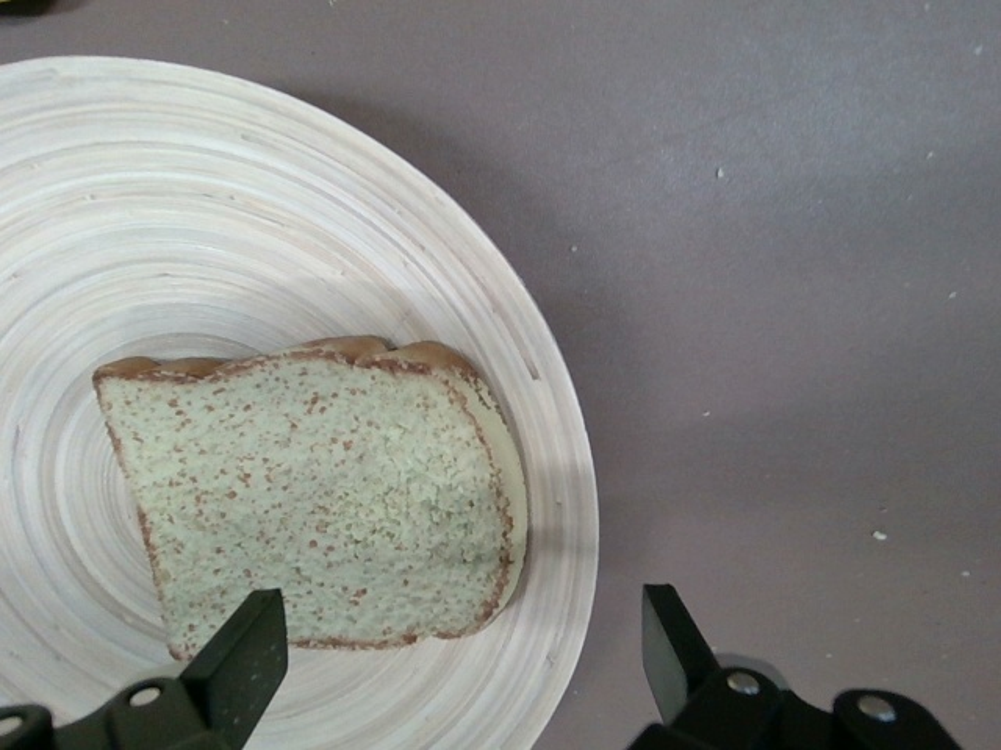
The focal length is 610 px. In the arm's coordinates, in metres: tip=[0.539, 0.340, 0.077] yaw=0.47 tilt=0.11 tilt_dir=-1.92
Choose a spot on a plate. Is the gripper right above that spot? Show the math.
Plate: at (193, 211)
Going straight down, the gripper lands at: (479, 539)
Gap right in the image ~ -0.095 m
Gap up in the image ~ 0.107 m
Image right, in the arm's axes = (cos(yaw), sin(yaw)) = (cos(0.47), sin(0.47)) = (0.892, 0.453)
Image up, in the arm's axes = (-sin(yaw), cos(yaw)) = (-0.453, 0.892)
Move = gap right * image right + gap up * image up = -0.095 * (0.892, 0.453) + 0.107 * (-0.453, 0.892) = (-0.133, 0.052) m
Target = tip + move = (0.539, 0.340) + (-0.133, 0.052) = (0.406, 0.392) m
Length of the move = sqrt((-0.133)**2 + 0.052**2) = 0.143 m
Lined up (within 0.02 m)? 0.143 >= 0.02, so no
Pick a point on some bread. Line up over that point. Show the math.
Bread: at (341, 472)
Going straight down, the gripper lands at: (479, 539)
Gap right in the image ~ -0.047 m
Gap up in the image ~ 0.020 m
Image right, in the arm's axes = (cos(yaw), sin(yaw)) = (cos(0.47), sin(0.47)) = (0.892, 0.453)
Image up, in the arm's axes = (-sin(yaw), cos(yaw)) = (-0.453, 0.892)
Move = gap right * image right + gap up * image up = -0.047 * (0.892, 0.453) + 0.020 * (-0.453, 0.892) = (-0.051, -0.003) m
Target = tip + move = (0.539, 0.340) + (-0.051, -0.003) = (0.488, 0.337) m
Length of the move = sqrt((-0.051)**2 + (-0.003)**2) = 0.051 m
Lined up already (within 0.02 m)? 0.051 >= 0.02, so no
